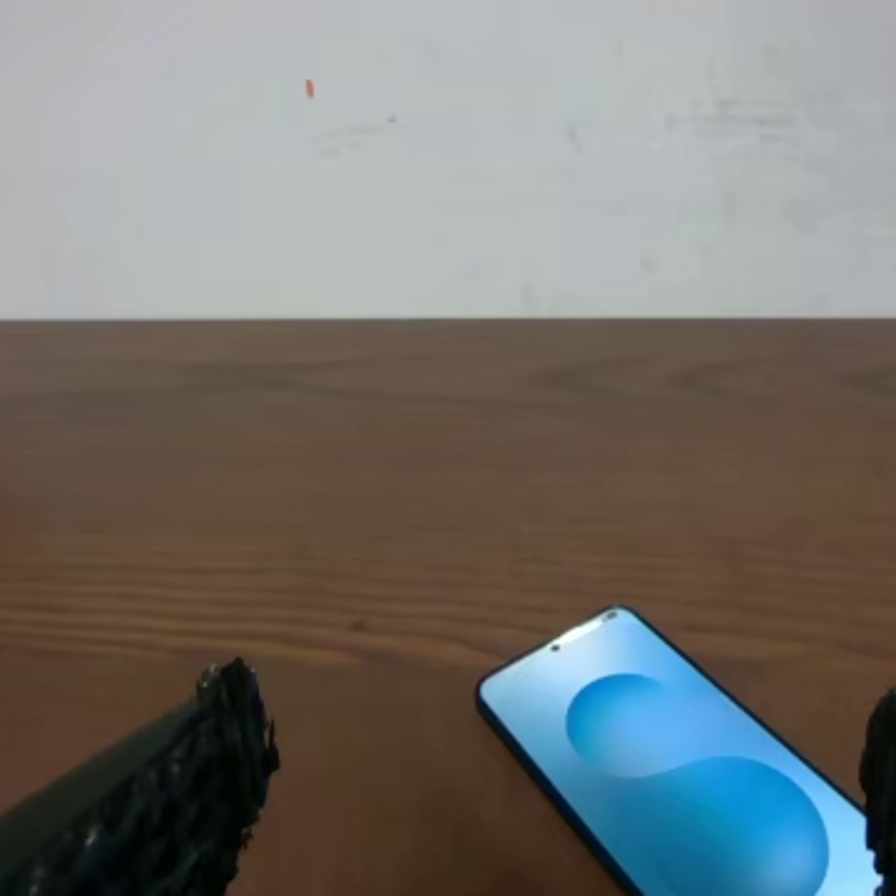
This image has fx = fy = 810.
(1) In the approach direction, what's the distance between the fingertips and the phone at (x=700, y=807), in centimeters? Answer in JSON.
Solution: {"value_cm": 11.2}
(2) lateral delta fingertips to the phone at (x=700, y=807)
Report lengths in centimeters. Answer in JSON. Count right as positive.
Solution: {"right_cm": 4.4}
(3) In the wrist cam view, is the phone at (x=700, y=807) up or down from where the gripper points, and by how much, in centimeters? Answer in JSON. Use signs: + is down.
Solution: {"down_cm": 14.6}
